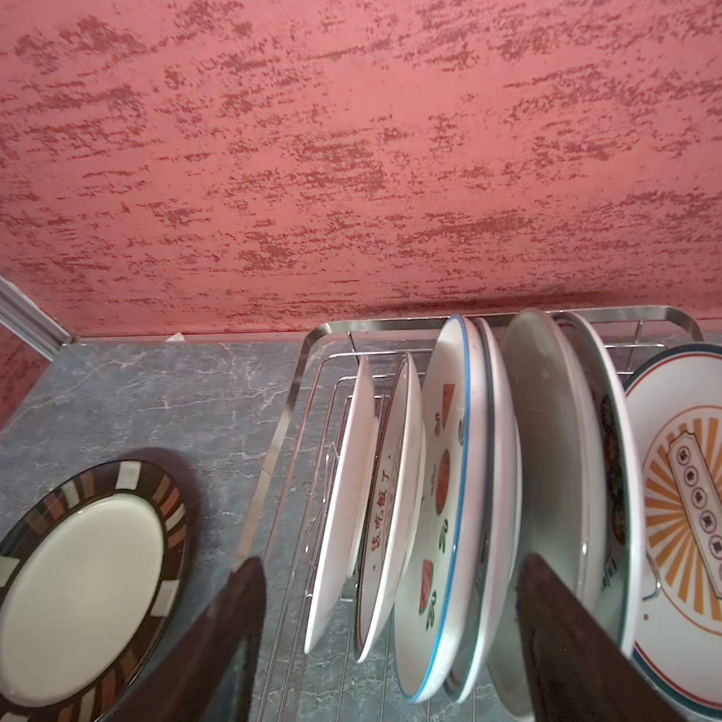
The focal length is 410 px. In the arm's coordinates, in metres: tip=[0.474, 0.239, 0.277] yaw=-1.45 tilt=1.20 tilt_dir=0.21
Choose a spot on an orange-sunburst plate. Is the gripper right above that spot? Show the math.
Orange-sunburst plate: at (721, 530)
Where the gripper would land: (441, 648)
Gap right in the picture ≈ 0.145 m
Gap up in the picture ≈ 0.052 m
Picture right, in the arm's axes = (cos(yaw), sin(yaw)) = (cos(-1.45), sin(-1.45)) = (0.121, -0.993)
Picture up, in the arm's axes = (-sin(yaw), cos(yaw)) = (0.993, 0.121)
Move = gap right * picture right + gap up * picture up = 0.145 * (0.121, -0.993) + 0.052 * (0.993, 0.121) = (0.069, -0.138) m
Goal = tip + move = (0.474, 0.239) + (0.069, -0.138) = (0.543, 0.101) m
Length of the move = sqrt(0.069^2 + (-0.138)^2) = 0.154 m
Lined up (within 0.02 m)? 0.154 >= 0.02, so no
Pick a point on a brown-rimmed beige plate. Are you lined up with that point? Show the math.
Brown-rimmed beige plate: at (79, 588)
Where the gripper would land: (441, 648)
Gap right in the picture ≈ -0.343 m
Gap up in the picture ≈ 0.067 m
Picture right, in the arm's axes = (cos(yaw), sin(yaw)) = (cos(-1.45), sin(-1.45)) = (0.121, -0.993)
Picture up, in the arm's axes = (-sin(yaw), cos(yaw)) = (0.993, 0.121)
Move = gap right * picture right + gap up * picture up = -0.343 * (0.121, -0.993) + 0.067 * (0.993, 0.121) = (0.025, 0.349) m
Goal = tip + move = (0.474, 0.239) + (0.025, 0.349) = (0.499, 0.588) m
Length of the move = sqrt(0.025^2 + 0.349^2) = 0.350 m
Lined up (within 0.02 m)? 0.350 >= 0.02, so no
